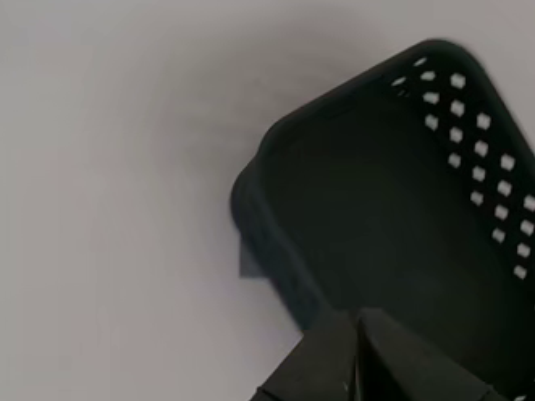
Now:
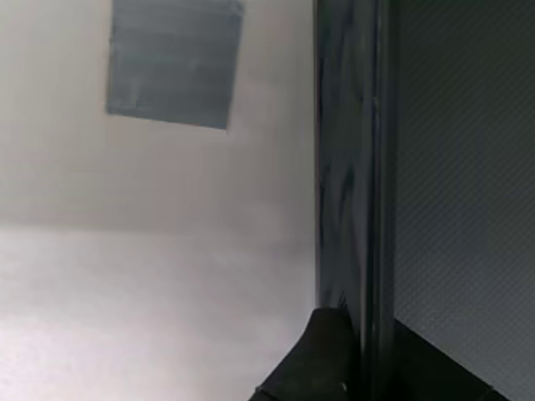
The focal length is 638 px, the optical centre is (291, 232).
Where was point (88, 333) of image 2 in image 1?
[246, 375]
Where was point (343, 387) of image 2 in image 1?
on the gripper
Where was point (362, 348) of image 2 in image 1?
on the gripper
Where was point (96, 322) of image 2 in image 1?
[248, 370]
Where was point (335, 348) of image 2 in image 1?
on the gripper
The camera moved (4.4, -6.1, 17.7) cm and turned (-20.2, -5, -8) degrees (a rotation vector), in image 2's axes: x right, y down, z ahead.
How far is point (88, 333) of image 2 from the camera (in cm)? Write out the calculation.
Same point in image 1: (246, 375)
Lens distortion: small
Corrected for the turn = (246, 375) rotated by (20.2, 5, 8) degrees = (299, 144)
Parallax in x = 299 - 88 = 211 px
Pixels from centre = 299 - 291 = 8 px
Depth = (focal length * move right - pixels from centre * move ahead) / parallax = (638 * 4.4 - 8 * 17.7) / 211 = (2807.2 - 141.6) / 211 = 2665.6 / 211 = 12.6 cm
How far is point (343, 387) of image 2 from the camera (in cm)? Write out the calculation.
Same point in image 1: it moves with the camera, so can't triangulate
Depth: about 7.5 cm
